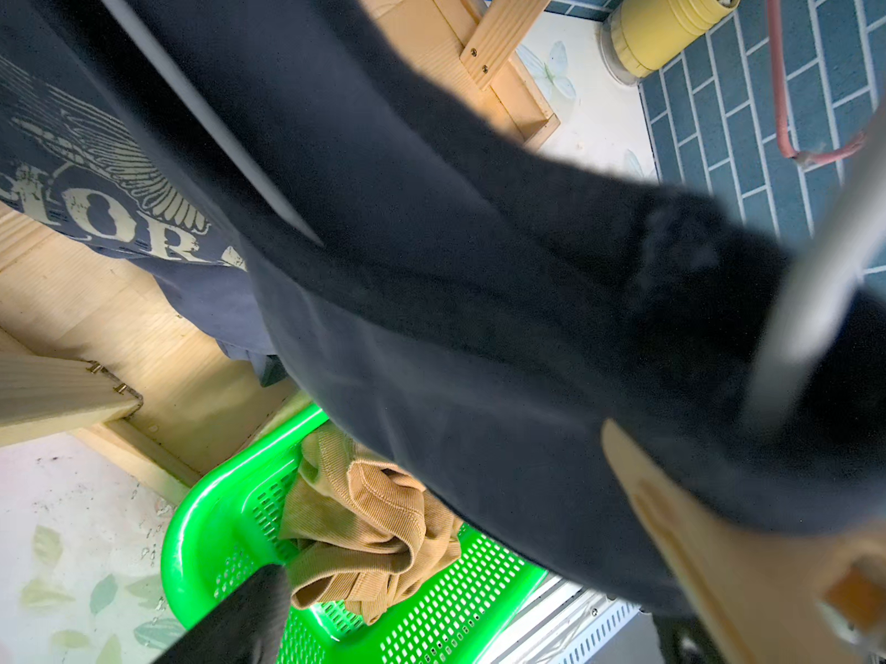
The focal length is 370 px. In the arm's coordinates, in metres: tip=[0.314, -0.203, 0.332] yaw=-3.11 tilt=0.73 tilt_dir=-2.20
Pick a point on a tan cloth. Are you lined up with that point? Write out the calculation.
Tan cloth: at (376, 531)
Where the gripper would land, going straight down: (323, 447)
Gap right in the image ≈ 0.044 m
Gap up in the image ≈ -0.067 m
Image right, in the arm's axes = (cos(yaw), sin(yaw)) = (cos(-3.11), sin(-3.11)) = (-1.000, -0.032)
Image up, in the arm's axes = (-sin(yaw), cos(yaw)) = (0.032, -1.000)
Move = gap right × image right + gap up × image up = 0.044 × (-1.000, -0.032) + (-0.067) × (0.032, -1.000) = (-0.046, 0.066) m
Target = tip + move = (0.314, -0.203) + (-0.046, 0.066) = (0.268, -0.137) m
Length of the move = √((-0.046)² + 0.066²) = 0.080 m
Lined up (within 0.02 m)? 0.080 ≥ 0.02, so no
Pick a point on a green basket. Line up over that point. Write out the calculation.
Green basket: at (221, 540)
Where the gripper would land, going straight down: (323, 447)
Gap right in the image ≈ -0.069 m
Gap up in the image ≈ -0.069 m
Image right, in the arm's axes = (cos(yaw), sin(yaw)) = (cos(-3.11), sin(-3.11)) = (-1.000, -0.032)
Image up, in the arm's axes = (-sin(yaw), cos(yaw)) = (0.032, -1.000)
Move = gap right × image right + gap up × image up = -0.069 × (-1.000, -0.032) + (-0.069) × (0.032, -1.000) = (0.067, 0.071) m
Target = tip + move = (0.314, -0.203) + (0.067, 0.071) = (0.381, -0.132) m
Length of the move = √(0.067² + 0.071²) = 0.098 m
Lined up before the move (within 0.02 m)? 0.098 ≥ 0.02, so no
